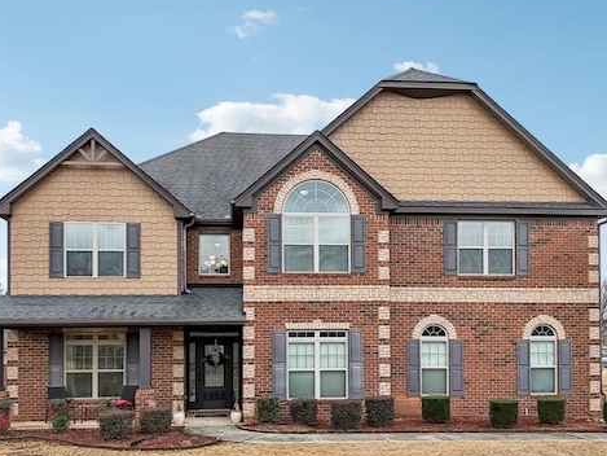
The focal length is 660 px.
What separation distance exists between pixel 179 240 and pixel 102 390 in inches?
179

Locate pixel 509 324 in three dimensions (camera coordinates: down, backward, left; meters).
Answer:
(2.70, -18.48, -5.75)

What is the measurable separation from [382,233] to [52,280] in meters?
9.00

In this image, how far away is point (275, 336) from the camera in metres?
17.3

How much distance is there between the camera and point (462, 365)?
1819cm

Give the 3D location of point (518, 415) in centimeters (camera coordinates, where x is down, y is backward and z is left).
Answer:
(507, -1780, -582)

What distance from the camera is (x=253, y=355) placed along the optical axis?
17230 millimetres

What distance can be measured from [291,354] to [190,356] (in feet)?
10.1

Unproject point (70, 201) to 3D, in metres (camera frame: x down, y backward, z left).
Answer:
(-0.71, -17.91, 6.31)

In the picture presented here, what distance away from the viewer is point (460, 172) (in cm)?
1912

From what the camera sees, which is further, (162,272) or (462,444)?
(162,272)

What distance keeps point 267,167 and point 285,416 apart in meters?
8.44

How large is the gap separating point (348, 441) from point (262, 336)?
3856mm

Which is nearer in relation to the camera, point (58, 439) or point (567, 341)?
point (58, 439)

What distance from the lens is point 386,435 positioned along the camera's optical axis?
15.6 m

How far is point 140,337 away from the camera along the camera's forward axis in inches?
659

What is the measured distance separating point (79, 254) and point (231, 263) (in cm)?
421

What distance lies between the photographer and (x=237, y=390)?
18707 millimetres

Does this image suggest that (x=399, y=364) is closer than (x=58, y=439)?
No

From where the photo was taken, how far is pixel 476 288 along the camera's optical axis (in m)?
18.5

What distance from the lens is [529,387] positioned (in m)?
18.3
